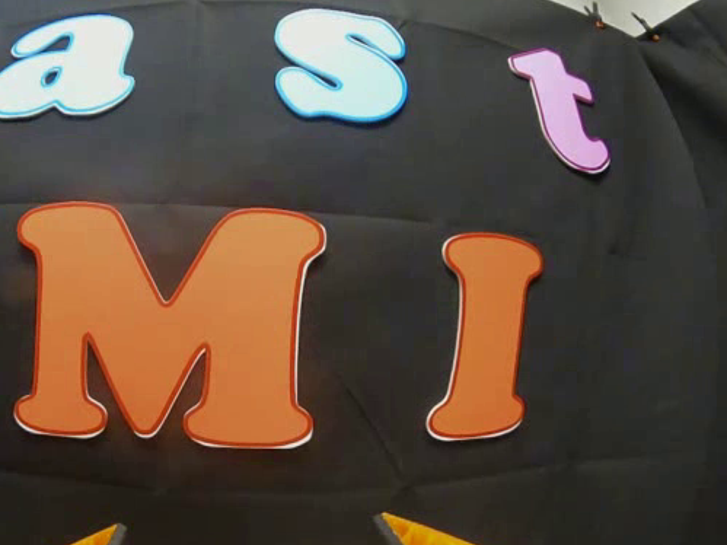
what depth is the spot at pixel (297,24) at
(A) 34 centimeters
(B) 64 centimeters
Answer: (B) 64 centimeters
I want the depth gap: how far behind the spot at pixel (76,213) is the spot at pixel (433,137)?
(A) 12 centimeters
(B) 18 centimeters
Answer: (B) 18 centimeters
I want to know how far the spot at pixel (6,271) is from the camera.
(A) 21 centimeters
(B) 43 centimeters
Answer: (B) 43 centimeters
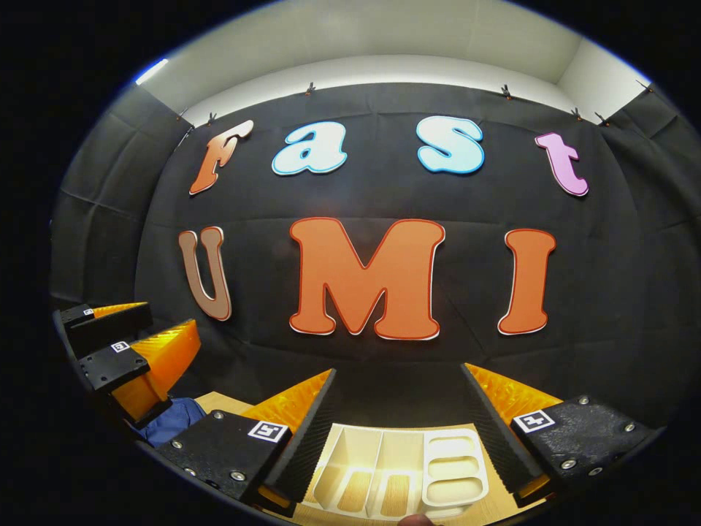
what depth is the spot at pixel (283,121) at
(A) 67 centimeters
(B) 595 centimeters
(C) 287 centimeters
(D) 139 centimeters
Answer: (A) 67 centimeters
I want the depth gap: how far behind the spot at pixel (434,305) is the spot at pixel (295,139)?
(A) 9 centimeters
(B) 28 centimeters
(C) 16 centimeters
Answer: (C) 16 centimeters
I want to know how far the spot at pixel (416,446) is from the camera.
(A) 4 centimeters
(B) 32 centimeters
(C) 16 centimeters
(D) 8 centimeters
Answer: (B) 32 centimeters
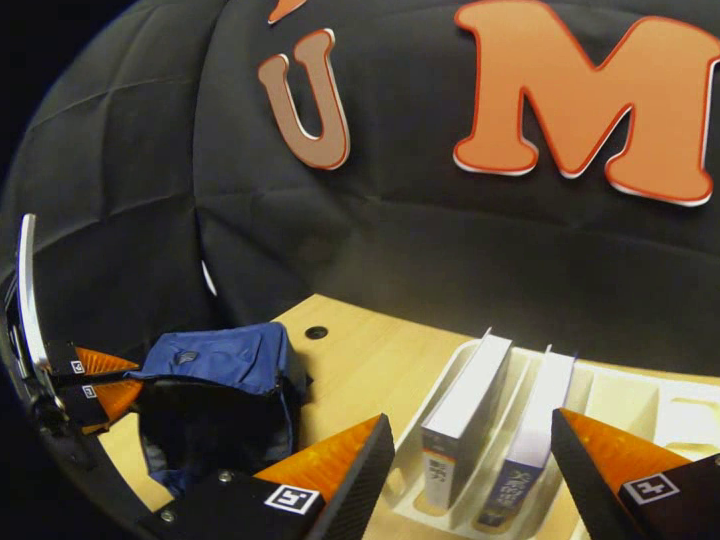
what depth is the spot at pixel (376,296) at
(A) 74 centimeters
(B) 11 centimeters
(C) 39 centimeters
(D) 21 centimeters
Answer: (A) 74 centimeters
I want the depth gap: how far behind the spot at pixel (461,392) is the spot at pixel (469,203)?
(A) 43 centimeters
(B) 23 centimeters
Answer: (B) 23 centimeters
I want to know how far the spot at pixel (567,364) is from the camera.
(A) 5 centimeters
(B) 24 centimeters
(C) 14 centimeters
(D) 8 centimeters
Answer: (B) 24 centimeters
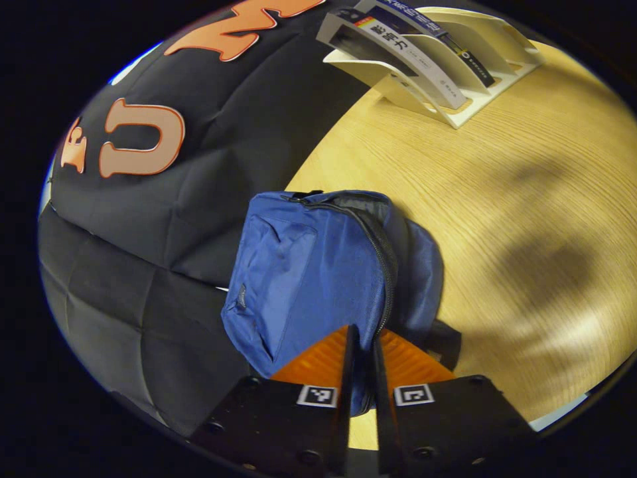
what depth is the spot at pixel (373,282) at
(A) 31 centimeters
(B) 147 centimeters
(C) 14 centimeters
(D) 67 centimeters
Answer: (C) 14 centimeters
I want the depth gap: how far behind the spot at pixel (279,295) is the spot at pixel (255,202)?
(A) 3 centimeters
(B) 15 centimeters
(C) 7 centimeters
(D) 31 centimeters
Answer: (B) 15 centimeters
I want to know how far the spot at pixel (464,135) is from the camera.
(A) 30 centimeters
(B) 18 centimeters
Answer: (B) 18 centimeters
